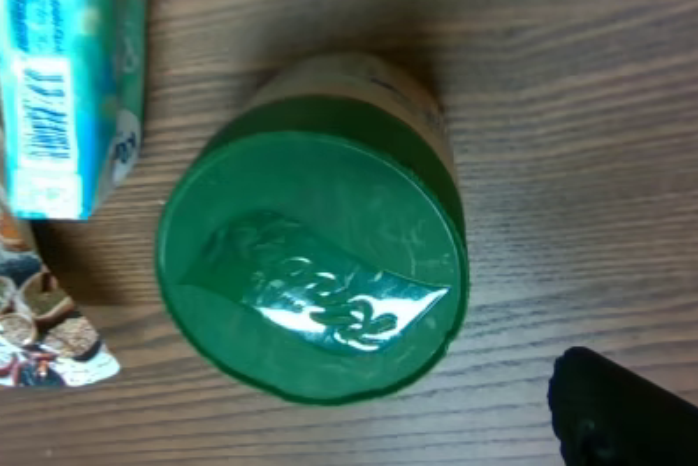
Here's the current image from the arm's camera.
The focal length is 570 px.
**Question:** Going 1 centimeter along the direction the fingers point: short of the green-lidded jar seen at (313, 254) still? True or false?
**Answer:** True

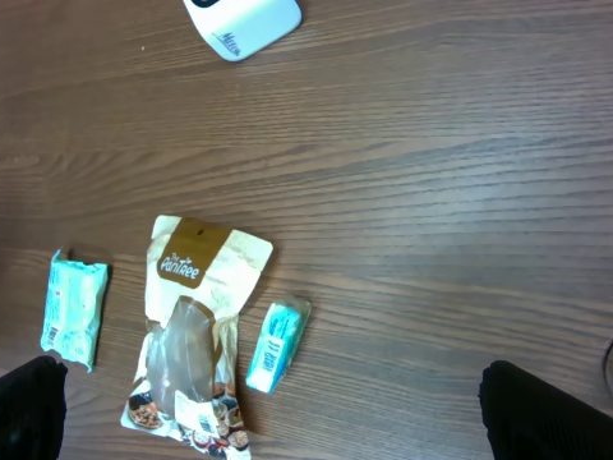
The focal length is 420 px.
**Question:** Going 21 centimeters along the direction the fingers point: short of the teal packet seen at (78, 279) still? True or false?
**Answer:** True

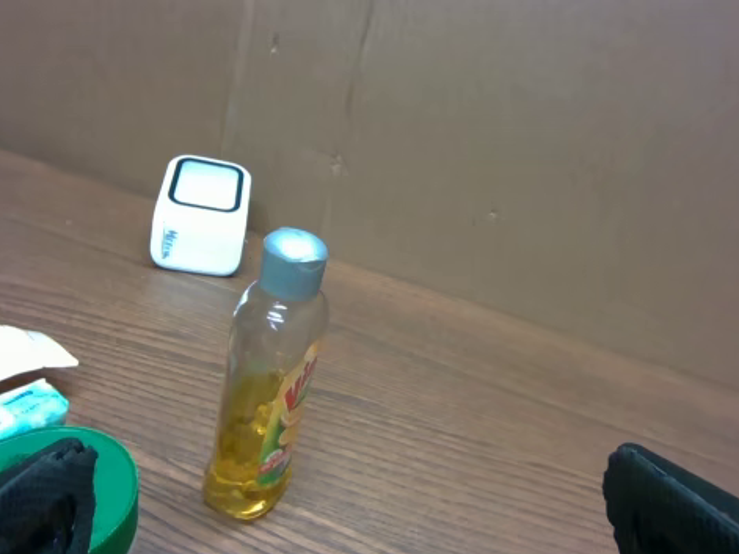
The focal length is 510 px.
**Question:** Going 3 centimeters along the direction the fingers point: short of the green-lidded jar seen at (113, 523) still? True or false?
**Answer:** True

